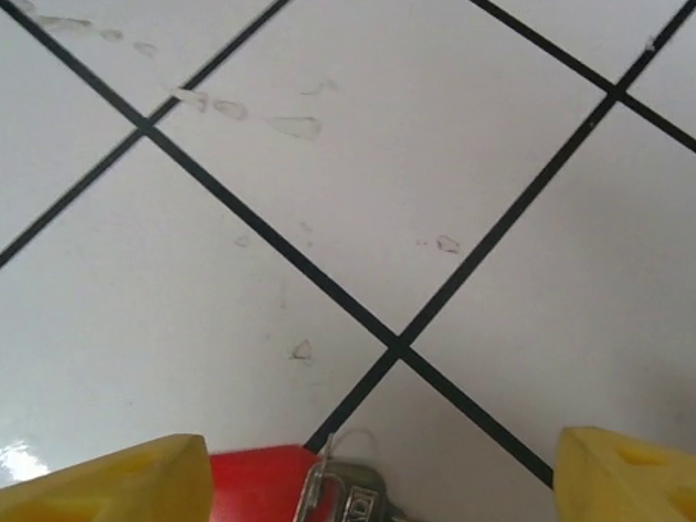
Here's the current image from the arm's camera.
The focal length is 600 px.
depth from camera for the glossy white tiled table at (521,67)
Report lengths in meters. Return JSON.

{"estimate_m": 0.180}

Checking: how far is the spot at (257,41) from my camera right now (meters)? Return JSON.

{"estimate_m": 0.188}

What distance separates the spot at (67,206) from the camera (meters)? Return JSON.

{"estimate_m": 0.175}

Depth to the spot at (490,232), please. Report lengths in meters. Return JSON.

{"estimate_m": 0.166}

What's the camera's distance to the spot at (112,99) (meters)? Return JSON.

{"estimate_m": 0.185}

